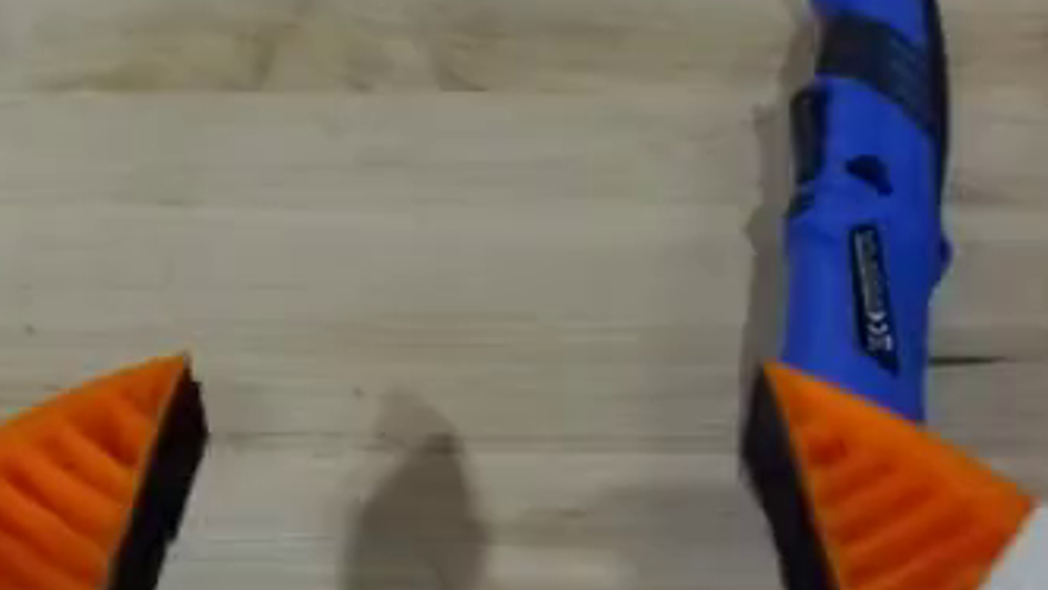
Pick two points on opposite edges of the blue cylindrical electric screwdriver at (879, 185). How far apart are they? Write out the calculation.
True span: about 4.8 cm
Opposite edges: (797, 183), (943, 187)
Apparent span = sqrt((943 - 797)^2 + (187 - 183)^2) = 146 px
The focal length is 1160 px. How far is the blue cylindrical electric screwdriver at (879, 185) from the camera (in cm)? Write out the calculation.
Distance = focal length * true span / apparent span = 1160 * 4.8 / 146 = 38.1 cm
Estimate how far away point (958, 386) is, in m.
0.41
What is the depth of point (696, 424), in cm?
41.3
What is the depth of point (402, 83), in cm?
44.4
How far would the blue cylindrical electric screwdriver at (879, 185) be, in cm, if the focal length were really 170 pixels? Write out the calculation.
Distance = focal length * true span / apparent span = 170 * 4.8 / 146 = 5.6 cm
